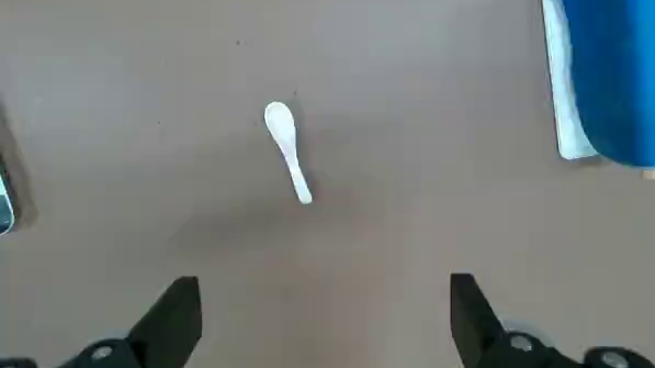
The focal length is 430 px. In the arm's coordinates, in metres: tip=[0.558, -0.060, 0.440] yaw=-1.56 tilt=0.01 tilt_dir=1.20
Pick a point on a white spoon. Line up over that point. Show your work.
White spoon: pixel (279, 120)
Spot straight below the gripper: (349, 132)
Error right in the picture ≈ -0.092 m
Error up in the picture ≈ 0.019 m
Picture right, in the arm's axes = (cos(yaw), sin(yaw)) = (cos(-1.56), sin(-1.56)) = (0.011, -1.000)
Picture up, in the arm's axes = (-sin(yaw), cos(yaw)) = (1.000, 0.011)
Move = error right × picture right + error up × picture up = -0.092 × (0.011, -1.000) + 0.019 × (1.000, 0.011) = (0.018, 0.092) m
Target = tip + move = (0.558, -0.060) + (0.018, 0.092) = (0.576, 0.032) m
Length of the move = √(0.018² + 0.092²) = 0.094 m
Already lined up (within 0.02 m)? 0.094 ≥ 0.02, so no
